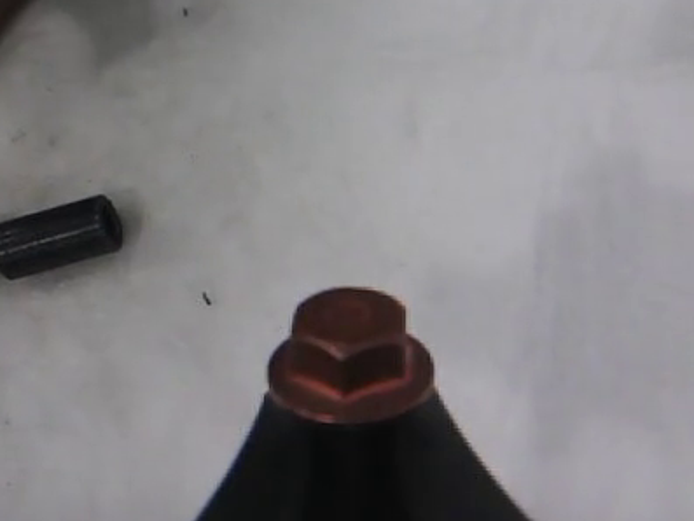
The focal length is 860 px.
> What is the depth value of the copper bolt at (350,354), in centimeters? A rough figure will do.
10 cm
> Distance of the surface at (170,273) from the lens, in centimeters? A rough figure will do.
26 cm
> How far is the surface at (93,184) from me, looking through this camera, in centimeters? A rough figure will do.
26 cm
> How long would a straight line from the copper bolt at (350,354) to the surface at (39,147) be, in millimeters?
203 mm
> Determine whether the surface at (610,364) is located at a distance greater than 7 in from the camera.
Yep
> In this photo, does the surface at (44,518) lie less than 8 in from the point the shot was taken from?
Nope
